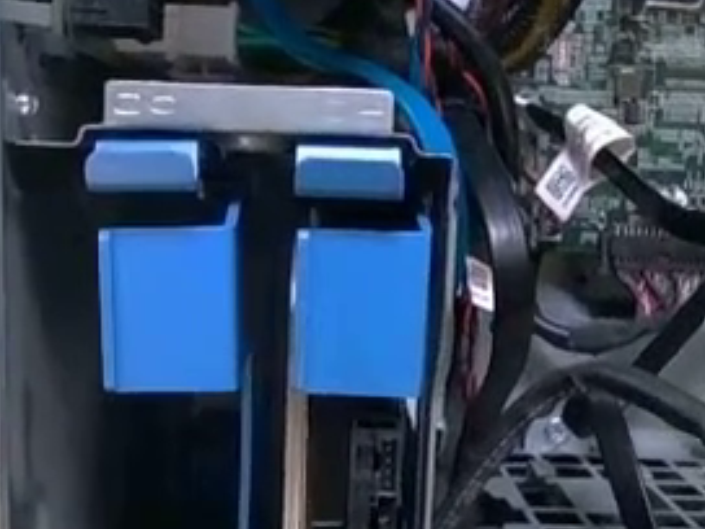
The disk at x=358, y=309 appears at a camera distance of 15.9 cm.
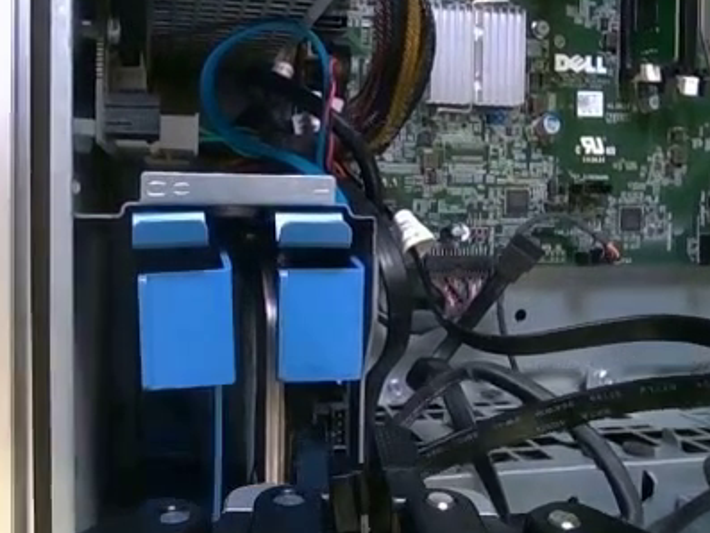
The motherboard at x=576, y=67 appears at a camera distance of 32.4 cm.
